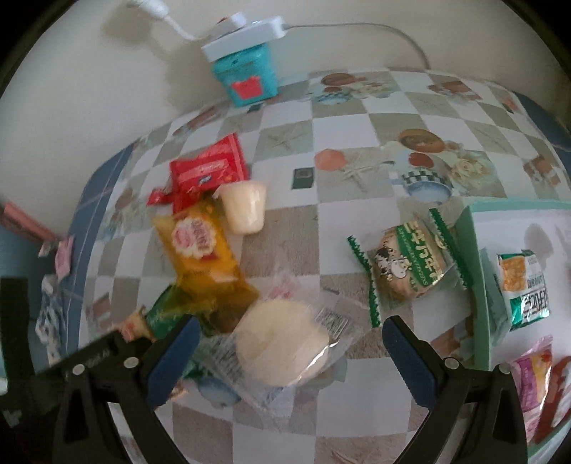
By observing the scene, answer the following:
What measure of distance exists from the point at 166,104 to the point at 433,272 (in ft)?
1.60

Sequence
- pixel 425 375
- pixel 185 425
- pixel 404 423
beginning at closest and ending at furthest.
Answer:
pixel 425 375
pixel 404 423
pixel 185 425

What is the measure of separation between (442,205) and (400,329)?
0.12 m

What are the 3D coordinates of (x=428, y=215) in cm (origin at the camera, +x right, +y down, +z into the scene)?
(11.0, -2.9, 14.6)

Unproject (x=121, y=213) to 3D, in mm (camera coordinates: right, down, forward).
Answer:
(-265, -61, 268)

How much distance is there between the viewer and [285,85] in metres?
0.27

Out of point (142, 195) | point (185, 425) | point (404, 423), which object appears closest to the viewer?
point (404, 423)

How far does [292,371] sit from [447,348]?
0.355ft

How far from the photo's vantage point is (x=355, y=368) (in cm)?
12.6

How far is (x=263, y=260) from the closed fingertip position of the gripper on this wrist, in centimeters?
5.7

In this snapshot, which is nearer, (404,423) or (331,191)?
(404,423)

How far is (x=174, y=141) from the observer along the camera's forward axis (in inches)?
11.65

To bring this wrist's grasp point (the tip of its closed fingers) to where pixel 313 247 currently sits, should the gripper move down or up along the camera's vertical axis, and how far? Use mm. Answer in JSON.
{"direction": "up", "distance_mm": 40}

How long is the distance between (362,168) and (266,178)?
90mm

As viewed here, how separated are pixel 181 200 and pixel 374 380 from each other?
0.728 feet

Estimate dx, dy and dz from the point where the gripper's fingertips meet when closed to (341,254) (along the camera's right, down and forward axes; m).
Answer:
(0.037, -0.034, 0.028)

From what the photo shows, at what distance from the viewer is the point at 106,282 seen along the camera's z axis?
225 millimetres

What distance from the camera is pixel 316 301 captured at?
0.15 m

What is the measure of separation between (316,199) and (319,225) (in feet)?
0.08

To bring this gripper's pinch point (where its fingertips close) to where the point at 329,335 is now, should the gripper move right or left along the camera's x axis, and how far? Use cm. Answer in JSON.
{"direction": "right", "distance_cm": 2.1}

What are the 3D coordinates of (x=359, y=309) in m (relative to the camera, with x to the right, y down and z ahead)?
(0.047, 0.039, 0.140)

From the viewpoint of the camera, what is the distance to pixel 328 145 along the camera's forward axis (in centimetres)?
19.9

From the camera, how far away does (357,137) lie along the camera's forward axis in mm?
194

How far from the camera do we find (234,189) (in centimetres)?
15.6

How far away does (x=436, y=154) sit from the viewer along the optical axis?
164mm

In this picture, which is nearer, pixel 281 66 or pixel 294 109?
pixel 294 109

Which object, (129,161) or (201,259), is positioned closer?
(201,259)
